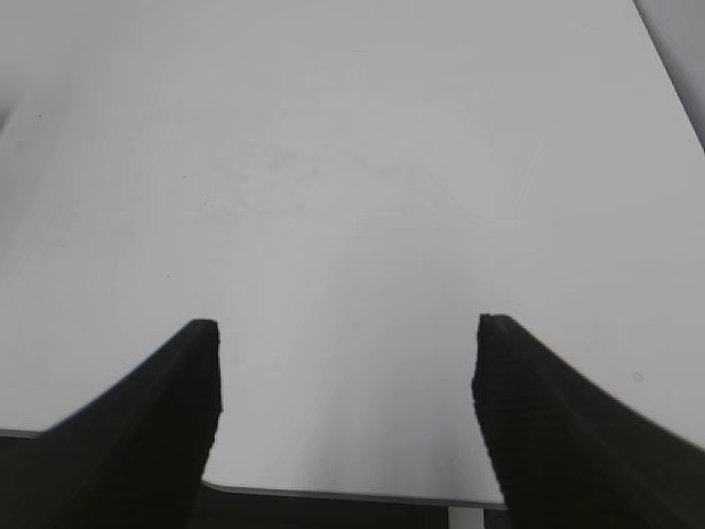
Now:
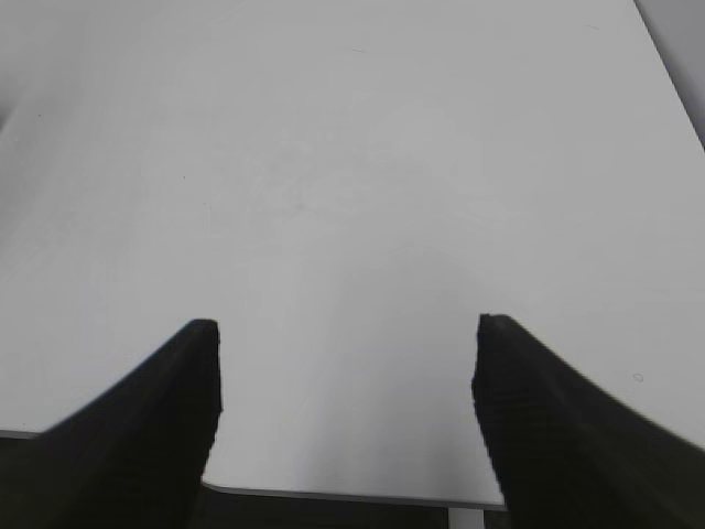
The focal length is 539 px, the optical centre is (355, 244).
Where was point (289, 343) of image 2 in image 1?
[289, 343]
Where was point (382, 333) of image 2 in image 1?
[382, 333]
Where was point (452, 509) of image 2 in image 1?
[452, 509]
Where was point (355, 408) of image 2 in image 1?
[355, 408]
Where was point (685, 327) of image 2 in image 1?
[684, 327]
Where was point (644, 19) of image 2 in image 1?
[644, 19]
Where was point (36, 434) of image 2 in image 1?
[37, 433]
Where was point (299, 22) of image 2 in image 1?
[298, 22]
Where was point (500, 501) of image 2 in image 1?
[500, 501]
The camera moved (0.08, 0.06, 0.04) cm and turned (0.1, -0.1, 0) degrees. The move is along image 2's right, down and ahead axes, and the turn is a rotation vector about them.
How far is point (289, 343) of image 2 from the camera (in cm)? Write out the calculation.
In image 1: (289, 343)
Lens distortion: small
Corrected for the turn = (289, 343) rotated by (-0.1, 0.1, 0) degrees = (290, 344)
Shift in x = 290 - 289 = 1 px, too small to triangulate
Estimated depth ≈ 37.6 cm
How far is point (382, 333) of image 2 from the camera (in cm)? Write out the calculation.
In image 1: (382, 333)
Lens distortion: small
Corrected for the turn = (382, 333) rotated by (-0.1, 0.1, 0) degrees = (383, 334)
Shift in x = 383 - 382 = 1 px, too small to triangulate
Estimated depth ≈ 38.1 cm
